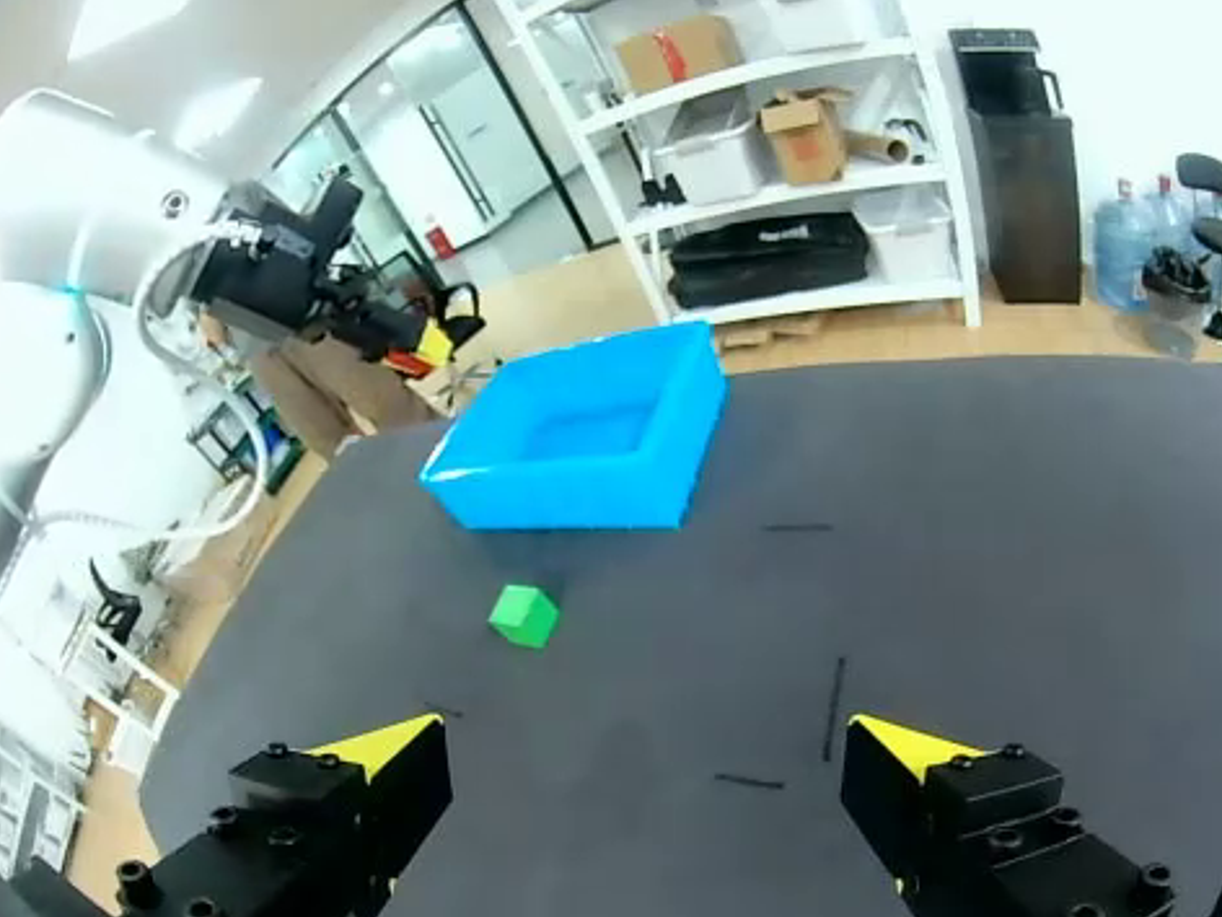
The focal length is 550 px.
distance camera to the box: 385 millimeters
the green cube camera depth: 348 millimeters
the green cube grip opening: 42 millimeters
